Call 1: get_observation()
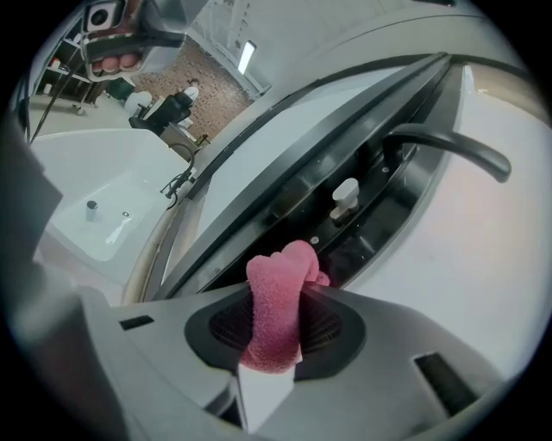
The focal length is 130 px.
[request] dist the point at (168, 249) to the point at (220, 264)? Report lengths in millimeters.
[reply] 1018 millimetres
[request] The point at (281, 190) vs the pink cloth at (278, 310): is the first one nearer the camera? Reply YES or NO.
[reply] NO
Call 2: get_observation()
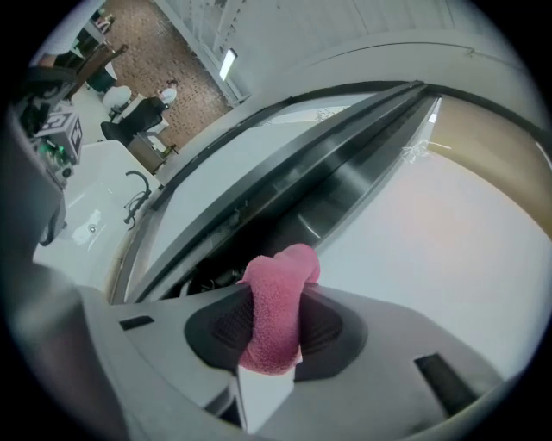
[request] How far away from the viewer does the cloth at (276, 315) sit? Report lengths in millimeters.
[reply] 80 millimetres
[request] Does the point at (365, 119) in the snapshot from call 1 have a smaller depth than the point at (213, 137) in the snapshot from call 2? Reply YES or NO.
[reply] YES
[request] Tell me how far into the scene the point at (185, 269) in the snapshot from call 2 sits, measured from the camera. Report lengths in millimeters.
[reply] 176 millimetres
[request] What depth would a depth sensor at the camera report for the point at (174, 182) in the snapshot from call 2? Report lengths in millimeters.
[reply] 1462 millimetres
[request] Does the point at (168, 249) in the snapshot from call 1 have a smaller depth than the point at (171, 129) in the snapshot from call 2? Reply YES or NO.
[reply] YES
